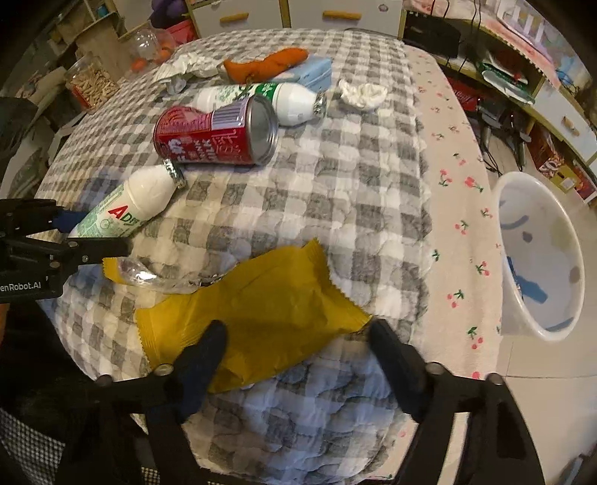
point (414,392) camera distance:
0.058 m
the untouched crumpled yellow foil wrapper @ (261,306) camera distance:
0.109 m
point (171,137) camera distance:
0.132 m
